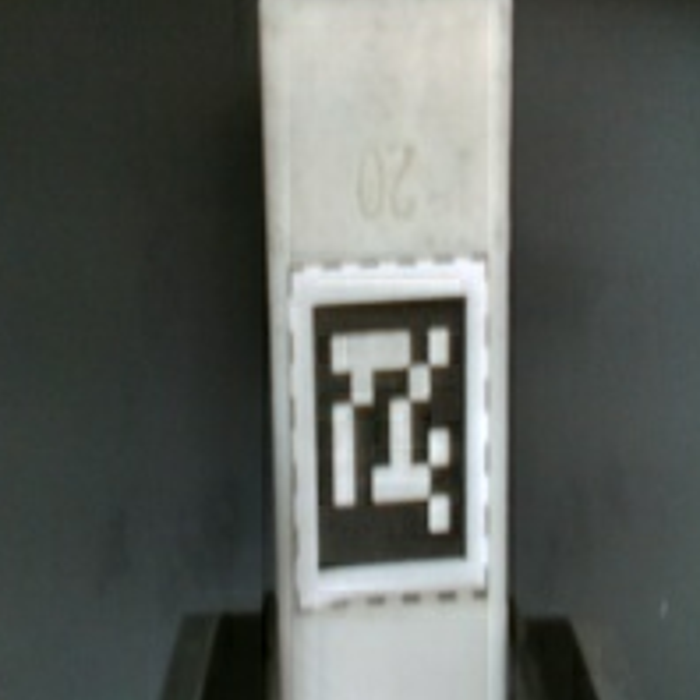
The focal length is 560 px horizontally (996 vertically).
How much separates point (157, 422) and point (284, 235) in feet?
0.14

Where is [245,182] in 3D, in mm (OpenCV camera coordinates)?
(-18, -16, 97)

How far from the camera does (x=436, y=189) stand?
0.07m

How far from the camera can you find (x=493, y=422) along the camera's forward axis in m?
0.07

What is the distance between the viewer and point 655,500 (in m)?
0.10

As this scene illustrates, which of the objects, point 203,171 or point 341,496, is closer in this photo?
point 341,496

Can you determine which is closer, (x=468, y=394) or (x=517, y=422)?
(x=468, y=394)

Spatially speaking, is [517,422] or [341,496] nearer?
[341,496]

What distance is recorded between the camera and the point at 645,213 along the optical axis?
0.10 meters

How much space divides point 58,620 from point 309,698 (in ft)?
0.19

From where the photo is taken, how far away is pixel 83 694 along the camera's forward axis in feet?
0.34

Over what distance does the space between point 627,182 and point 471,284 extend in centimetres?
4.4

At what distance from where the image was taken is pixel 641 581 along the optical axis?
4.16 inches

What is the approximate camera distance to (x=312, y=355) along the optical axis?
72 millimetres

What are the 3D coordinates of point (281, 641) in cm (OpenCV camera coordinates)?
(-0.8, 2.0, 6.8)

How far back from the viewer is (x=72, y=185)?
95 millimetres

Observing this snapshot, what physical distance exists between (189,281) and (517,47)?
61 mm

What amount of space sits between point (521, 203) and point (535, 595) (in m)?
0.04

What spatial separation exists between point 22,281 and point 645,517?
0.11 m

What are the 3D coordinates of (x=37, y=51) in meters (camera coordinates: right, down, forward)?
(-0.052, -0.028, 0.093)

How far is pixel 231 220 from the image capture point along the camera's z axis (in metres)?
0.10
